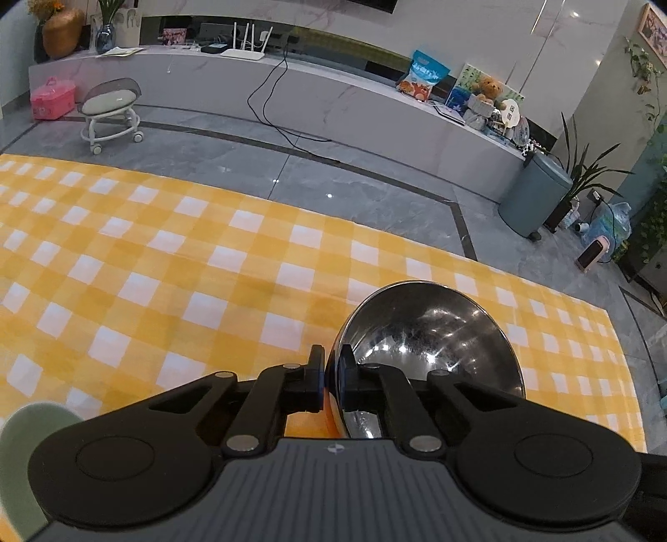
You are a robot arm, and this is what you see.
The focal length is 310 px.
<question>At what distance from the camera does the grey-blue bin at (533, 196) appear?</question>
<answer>118.8 cm</answer>
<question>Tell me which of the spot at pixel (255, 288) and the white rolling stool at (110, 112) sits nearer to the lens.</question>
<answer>the spot at pixel (255, 288)</answer>
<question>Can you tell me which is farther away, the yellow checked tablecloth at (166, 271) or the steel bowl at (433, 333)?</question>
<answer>the yellow checked tablecloth</answer>
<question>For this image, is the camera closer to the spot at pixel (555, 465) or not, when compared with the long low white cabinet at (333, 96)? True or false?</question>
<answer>true</answer>
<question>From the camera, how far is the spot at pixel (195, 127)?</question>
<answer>113.2 cm</answer>
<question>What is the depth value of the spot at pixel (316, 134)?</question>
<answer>130.8 cm</answer>
